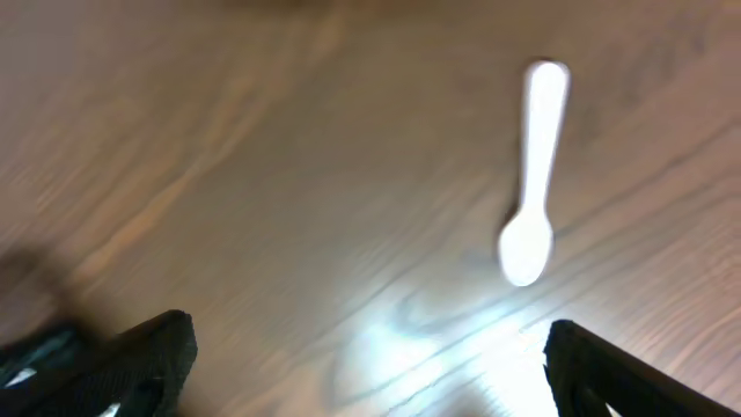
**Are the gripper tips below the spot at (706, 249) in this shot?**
Yes.

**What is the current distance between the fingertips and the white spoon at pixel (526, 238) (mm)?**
221 mm.

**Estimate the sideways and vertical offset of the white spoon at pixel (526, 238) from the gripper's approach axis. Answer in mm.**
Right by 118 mm; down by 67 mm.

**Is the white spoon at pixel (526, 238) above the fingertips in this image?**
Yes.

